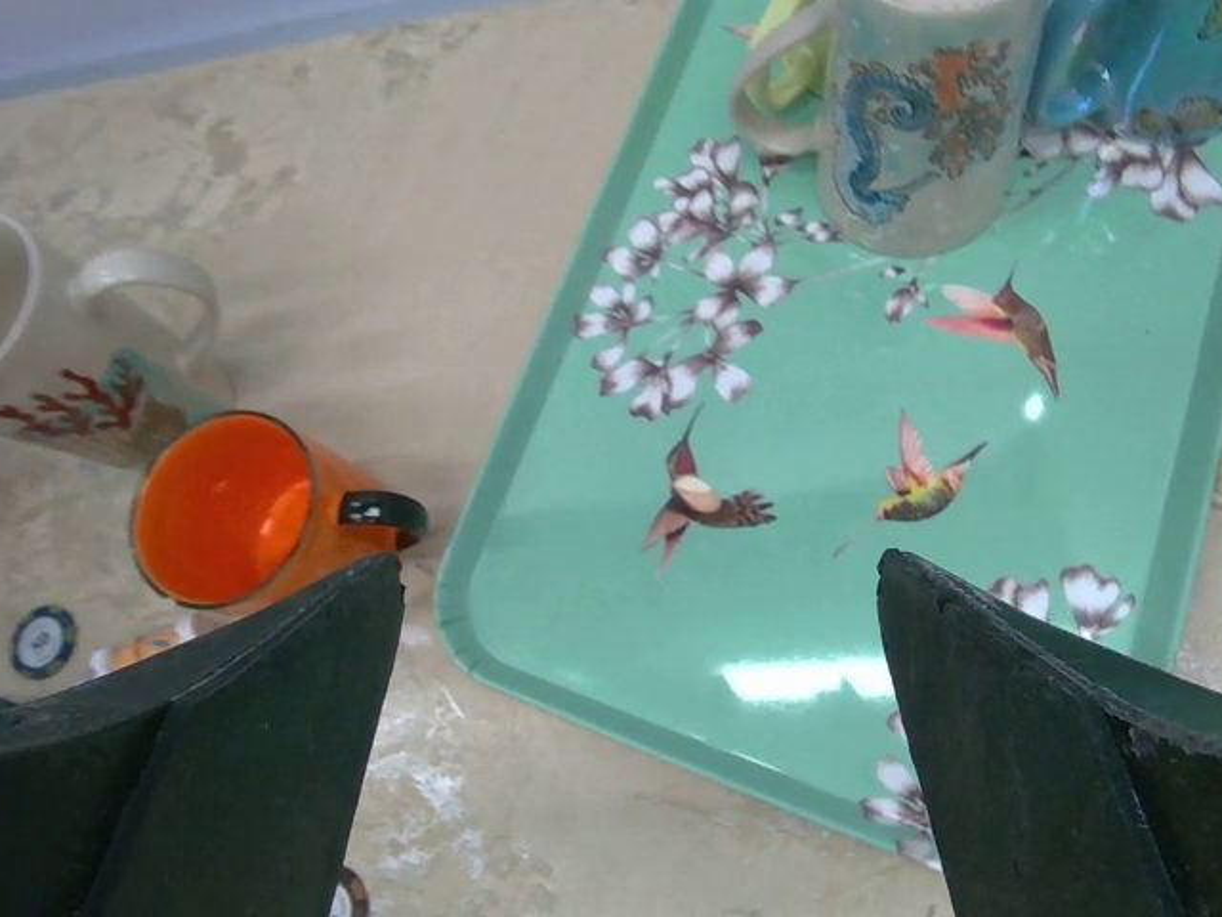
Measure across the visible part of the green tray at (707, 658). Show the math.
True size ≈ 31.2 cm
Edges: (582, 241), (1208, 502)
Size in pixels = √((1208 − 582)² + (502 − 241)²) = 678 px
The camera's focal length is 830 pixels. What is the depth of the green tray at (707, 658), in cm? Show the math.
Depth = focal length × true size / size in pixels = 830 × 31.2 / 678 = 38.2 cm
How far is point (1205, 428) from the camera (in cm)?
34.7
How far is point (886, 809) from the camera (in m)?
0.34
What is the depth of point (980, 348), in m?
0.39
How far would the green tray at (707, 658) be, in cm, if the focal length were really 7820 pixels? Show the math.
Depth = focal length × true size / size in pixels = 7820 × 31.2 / 678 = 359.9 cm
